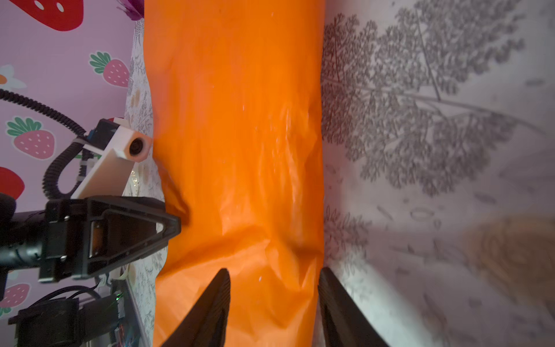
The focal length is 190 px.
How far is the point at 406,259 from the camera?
0.093 metres

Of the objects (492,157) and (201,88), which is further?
(201,88)

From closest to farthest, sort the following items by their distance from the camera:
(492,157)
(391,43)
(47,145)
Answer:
(492,157) → (391,43) → (47,145)

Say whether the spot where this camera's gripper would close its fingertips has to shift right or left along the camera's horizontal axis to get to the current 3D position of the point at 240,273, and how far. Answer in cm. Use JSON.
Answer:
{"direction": "left", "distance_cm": 2.2}

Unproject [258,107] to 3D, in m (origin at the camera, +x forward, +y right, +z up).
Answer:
(0.118, -0.009, 0.035)

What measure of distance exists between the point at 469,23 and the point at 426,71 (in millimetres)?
21

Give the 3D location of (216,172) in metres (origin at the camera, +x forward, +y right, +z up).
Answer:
(0.148, -0.044, -0.002)

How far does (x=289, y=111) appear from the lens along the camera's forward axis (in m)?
0.104

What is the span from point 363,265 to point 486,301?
0.046m

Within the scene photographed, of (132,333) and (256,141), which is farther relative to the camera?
(132,333)

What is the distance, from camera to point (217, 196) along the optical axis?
149 mm

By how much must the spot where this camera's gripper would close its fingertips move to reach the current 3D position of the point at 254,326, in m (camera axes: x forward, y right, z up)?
(0.033, -0.012, -0.046)

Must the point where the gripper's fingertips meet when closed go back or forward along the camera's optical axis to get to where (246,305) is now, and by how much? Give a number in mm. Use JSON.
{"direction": "forward", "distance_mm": 38}

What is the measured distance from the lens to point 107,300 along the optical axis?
1.306ft

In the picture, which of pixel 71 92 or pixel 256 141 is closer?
pixel 256 141

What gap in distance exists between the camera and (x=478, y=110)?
80 millimetres

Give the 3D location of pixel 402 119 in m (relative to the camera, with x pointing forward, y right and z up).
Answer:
(0.097, 0.064, 0.023)

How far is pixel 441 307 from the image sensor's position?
8.4 centimetres

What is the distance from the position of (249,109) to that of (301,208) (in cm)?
6.6

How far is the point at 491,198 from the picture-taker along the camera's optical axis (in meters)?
0.076

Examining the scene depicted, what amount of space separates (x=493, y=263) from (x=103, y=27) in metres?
0.763

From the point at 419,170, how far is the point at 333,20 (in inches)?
3.91

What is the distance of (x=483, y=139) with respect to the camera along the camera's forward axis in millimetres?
78

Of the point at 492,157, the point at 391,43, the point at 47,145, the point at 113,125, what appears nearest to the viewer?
the point at 492,157

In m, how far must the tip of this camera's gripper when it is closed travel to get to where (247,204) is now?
0.049

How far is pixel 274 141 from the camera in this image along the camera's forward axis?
11.2 centimetres

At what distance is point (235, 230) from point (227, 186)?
3.0cm
